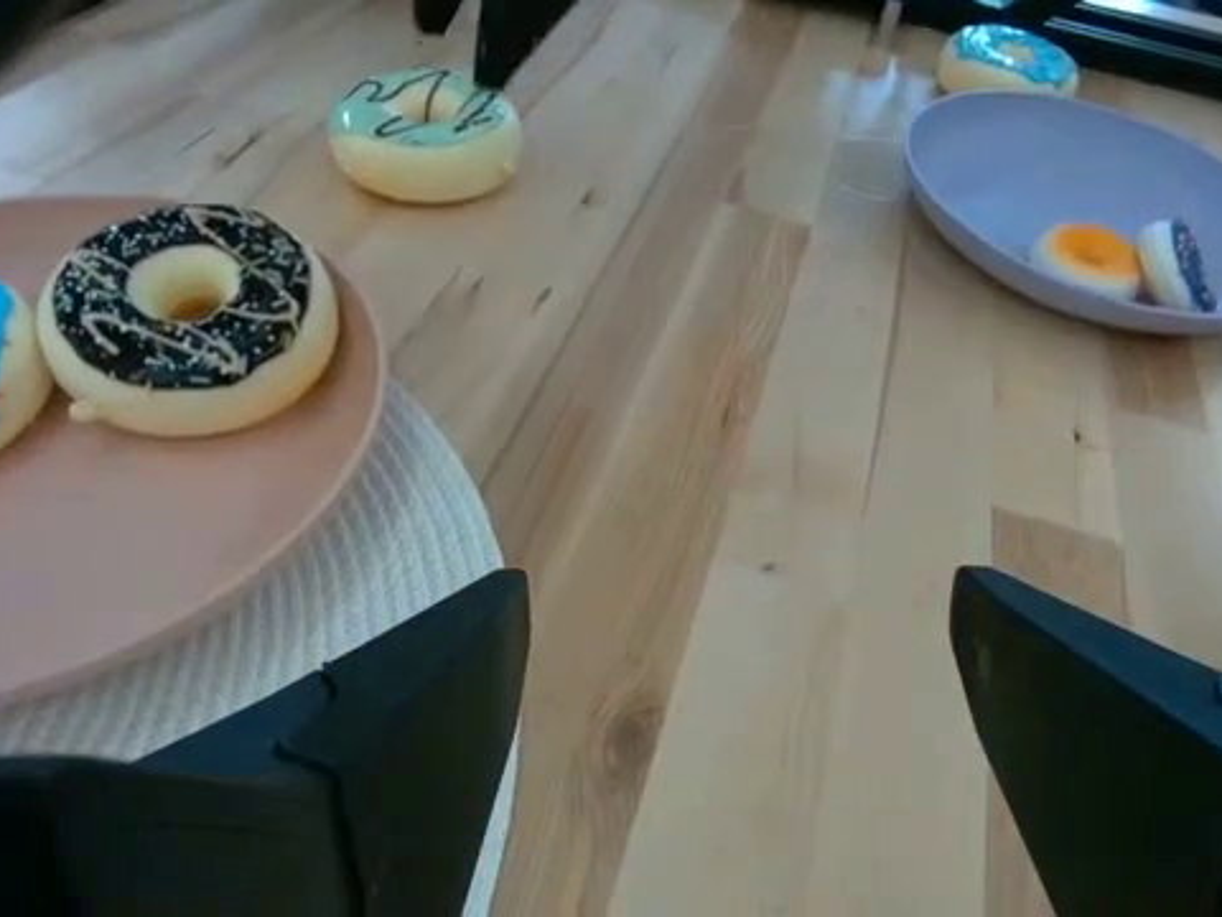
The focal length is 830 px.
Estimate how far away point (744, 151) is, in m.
0.427
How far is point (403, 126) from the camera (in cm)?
34.2
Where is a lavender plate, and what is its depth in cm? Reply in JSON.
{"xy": [1027, 161], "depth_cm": 44.8}
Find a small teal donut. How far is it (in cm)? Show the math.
Pixel: (1004, 49)
Edges: (943, 57), (1073, 60)
Size in pixels = √((1073 - 943)² + (60 - 57)²) = 130 px
True size ≈ 7.9 cm
Distance from the camera = focal length × true size / size in pixels = 830 × 7.9 / 130 = 50.4 cm
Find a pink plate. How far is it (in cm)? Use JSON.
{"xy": [47, 561], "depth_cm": 21.5}
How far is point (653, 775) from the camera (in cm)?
20.8
